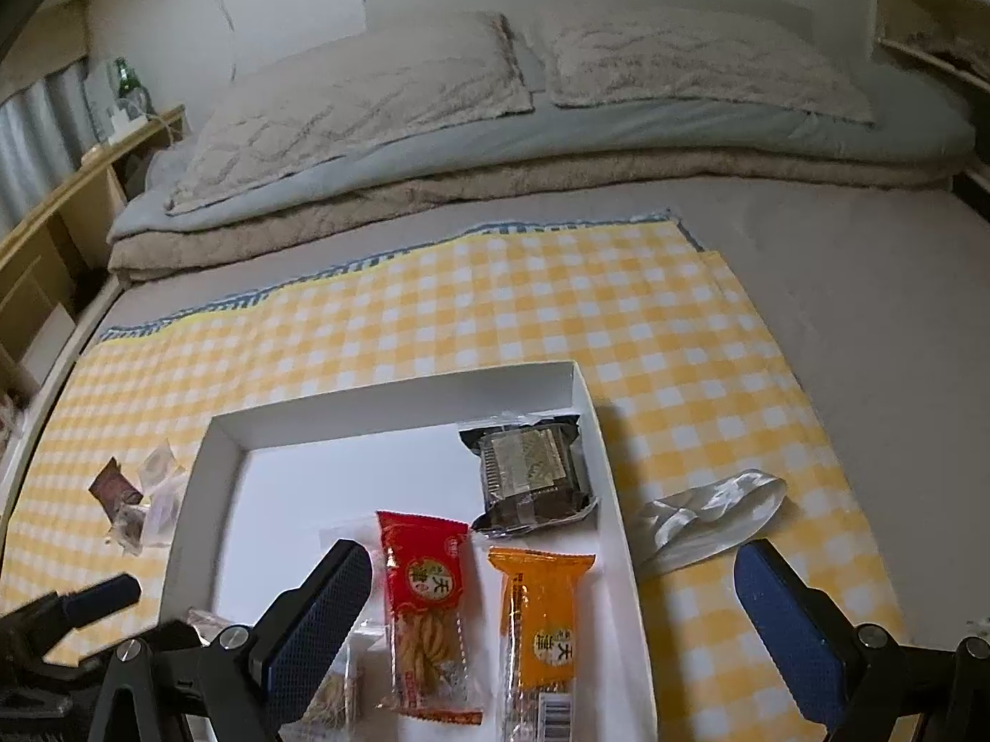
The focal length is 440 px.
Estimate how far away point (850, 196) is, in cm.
59.8
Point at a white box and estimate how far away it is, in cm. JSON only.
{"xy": [280, 474], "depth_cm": 31.2}
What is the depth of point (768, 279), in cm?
44.7
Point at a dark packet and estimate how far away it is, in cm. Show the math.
Pixel: (529, 474)
Endpoints: (520, 423), (534, 529)
Size in pixels = sqrt((534 - 520)**2 + (529 - 423)**2) = 107 px
Real size ~ 7.1 cm
Depth = focal length * real size / size in pixels = 440 * 7.1 / 107 = 29.2 cm
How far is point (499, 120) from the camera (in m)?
0.565
